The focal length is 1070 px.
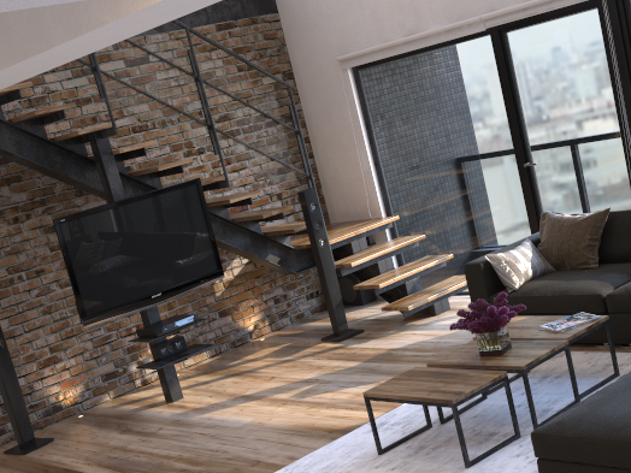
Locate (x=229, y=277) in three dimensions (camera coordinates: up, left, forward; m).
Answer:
(-0.35, 0.73, 9.14)

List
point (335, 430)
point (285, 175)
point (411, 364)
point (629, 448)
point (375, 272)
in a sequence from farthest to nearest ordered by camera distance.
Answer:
point (375, 272) > point (285, 175) > point (411, 364) > point (335, 430) > point (629, 448)

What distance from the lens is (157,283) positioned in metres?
7.59

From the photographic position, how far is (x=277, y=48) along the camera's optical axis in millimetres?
9636

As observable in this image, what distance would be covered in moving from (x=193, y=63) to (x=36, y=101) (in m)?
1.25

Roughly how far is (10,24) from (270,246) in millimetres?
5120

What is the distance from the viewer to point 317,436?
20.0ft

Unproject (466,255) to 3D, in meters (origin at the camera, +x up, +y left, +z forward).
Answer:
(-0.16, -1.25, 8.83)

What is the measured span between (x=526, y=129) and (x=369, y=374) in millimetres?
2304

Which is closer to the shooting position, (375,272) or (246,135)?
(246,135)

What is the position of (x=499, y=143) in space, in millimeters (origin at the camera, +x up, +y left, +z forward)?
(708, -1414, 8280)

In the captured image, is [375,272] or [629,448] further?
[375,272]

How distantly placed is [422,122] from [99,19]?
5.62 m

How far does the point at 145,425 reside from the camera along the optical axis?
7315 mm

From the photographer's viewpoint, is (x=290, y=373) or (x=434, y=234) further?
(x=434, y=234)

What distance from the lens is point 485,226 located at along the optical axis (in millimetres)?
8594

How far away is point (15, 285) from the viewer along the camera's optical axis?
312 inches

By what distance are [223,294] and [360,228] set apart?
1292 millimetres

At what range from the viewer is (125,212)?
745cm

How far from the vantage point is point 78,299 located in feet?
23.6

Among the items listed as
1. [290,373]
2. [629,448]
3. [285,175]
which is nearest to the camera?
[629,448]

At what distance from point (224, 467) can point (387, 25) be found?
4223mm

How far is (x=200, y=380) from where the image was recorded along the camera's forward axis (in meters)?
8.23
